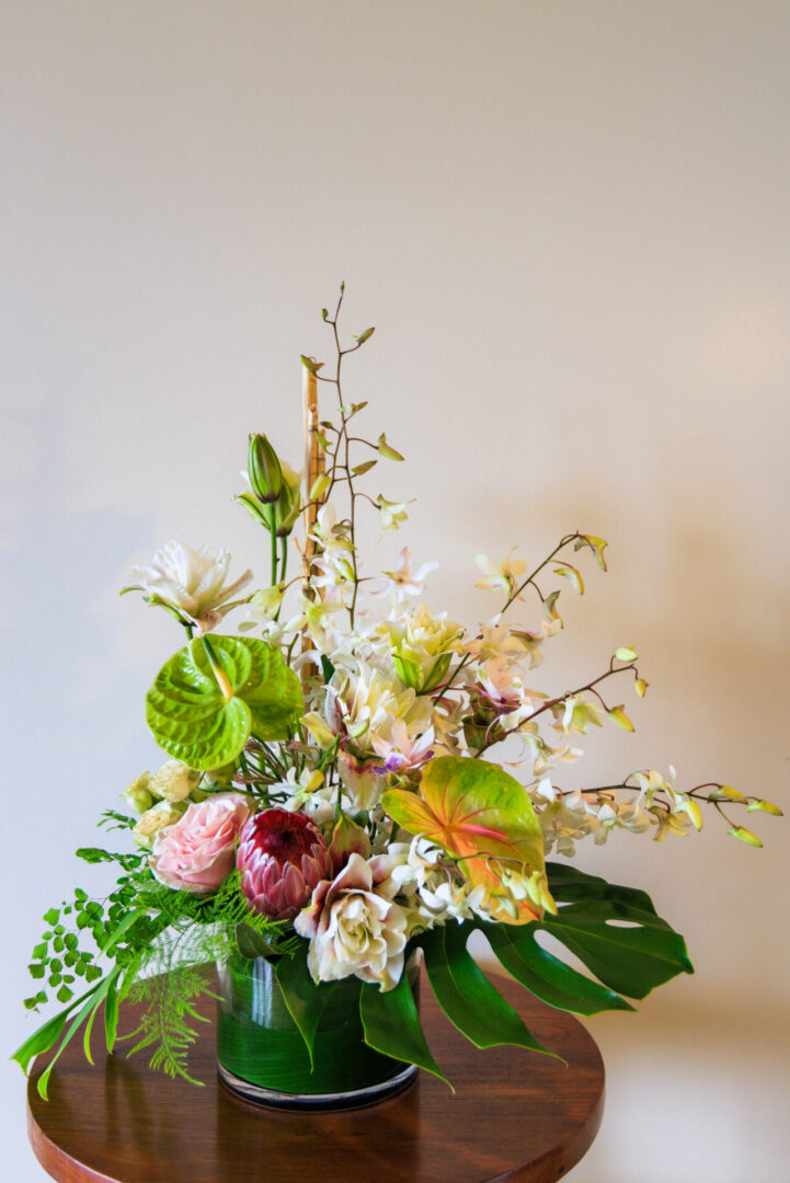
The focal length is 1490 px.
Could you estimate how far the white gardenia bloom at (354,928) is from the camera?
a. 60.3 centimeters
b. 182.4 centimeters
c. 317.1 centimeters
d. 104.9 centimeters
d.
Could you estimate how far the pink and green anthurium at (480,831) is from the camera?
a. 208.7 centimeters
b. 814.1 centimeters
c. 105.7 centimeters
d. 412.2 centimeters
c.
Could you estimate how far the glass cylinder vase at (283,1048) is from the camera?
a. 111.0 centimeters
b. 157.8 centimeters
a.
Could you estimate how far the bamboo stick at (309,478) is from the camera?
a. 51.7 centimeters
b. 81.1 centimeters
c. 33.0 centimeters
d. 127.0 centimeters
d.
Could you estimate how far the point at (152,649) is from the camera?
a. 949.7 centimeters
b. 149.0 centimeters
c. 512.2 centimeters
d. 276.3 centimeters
b.
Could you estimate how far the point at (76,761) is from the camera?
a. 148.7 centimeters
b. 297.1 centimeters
a.
